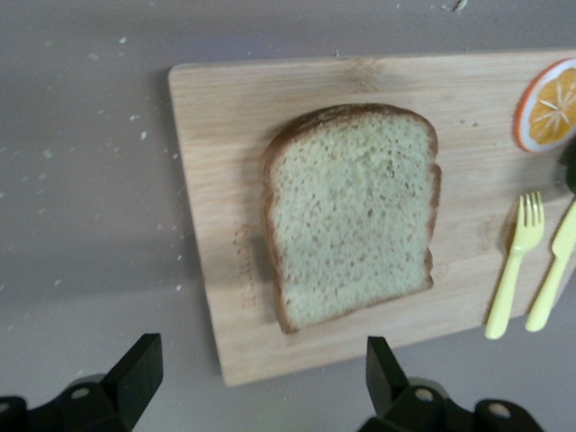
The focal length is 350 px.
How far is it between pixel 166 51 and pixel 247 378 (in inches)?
9.39

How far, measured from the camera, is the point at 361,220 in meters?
0.208

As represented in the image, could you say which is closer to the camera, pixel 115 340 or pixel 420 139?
pixel 420 139

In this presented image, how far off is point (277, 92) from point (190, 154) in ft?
0.180

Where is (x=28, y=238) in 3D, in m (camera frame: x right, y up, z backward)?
(-0.147, -0.012, -0.194)

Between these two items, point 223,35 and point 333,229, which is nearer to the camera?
point 223,35

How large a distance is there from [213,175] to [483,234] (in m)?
0.208

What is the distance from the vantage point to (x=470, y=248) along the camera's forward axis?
0.270 meters

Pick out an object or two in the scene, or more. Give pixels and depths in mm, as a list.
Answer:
- yellow fork (513,261): 282 mm
- orange slice (549,103): 216 mm

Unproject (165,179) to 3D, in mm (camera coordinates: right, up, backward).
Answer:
(-71, 22, -197)

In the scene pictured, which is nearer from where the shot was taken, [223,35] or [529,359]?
[223,35]

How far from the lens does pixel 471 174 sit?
0.234 meters

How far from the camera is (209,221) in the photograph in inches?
7.93

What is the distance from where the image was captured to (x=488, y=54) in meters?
0.196

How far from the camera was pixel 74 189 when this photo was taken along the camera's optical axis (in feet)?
0.614

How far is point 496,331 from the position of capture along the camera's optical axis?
325 millimetres

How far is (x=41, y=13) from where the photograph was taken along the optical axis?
149 mm
